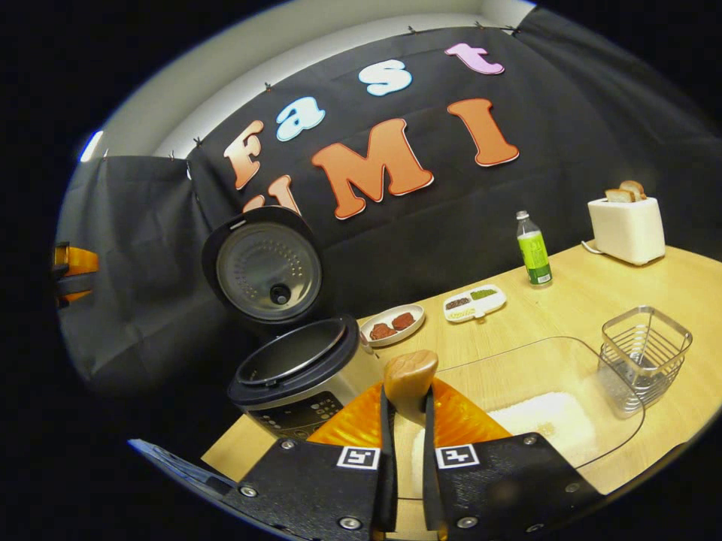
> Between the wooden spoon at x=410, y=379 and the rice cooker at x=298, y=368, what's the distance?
~7.9 inches
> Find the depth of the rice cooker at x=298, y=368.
~10.4 inches
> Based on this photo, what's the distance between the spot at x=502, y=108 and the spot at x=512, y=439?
~38.5 inches
